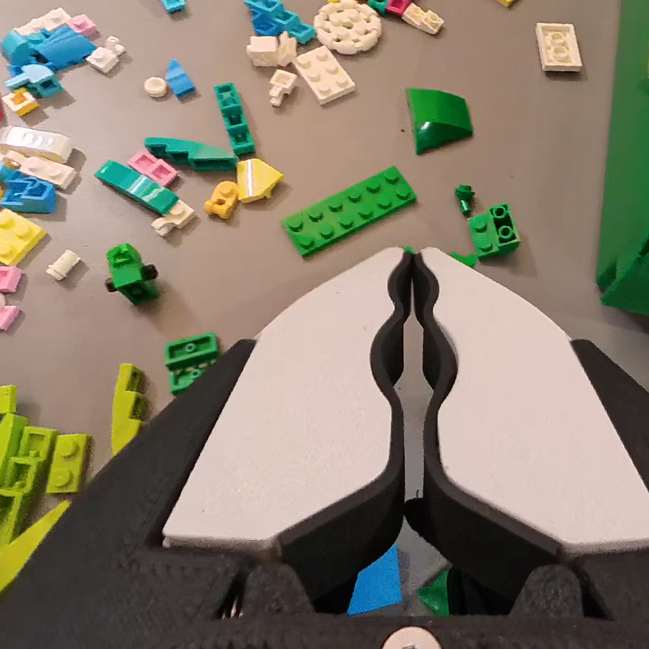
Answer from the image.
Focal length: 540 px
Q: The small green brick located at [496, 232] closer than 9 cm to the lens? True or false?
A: false
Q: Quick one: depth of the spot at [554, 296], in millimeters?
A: 180
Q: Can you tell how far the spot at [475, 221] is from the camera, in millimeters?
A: 187
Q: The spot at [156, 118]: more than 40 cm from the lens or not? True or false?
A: false
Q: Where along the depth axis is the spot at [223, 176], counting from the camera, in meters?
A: 0.207
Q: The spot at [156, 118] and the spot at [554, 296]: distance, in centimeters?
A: 16.5
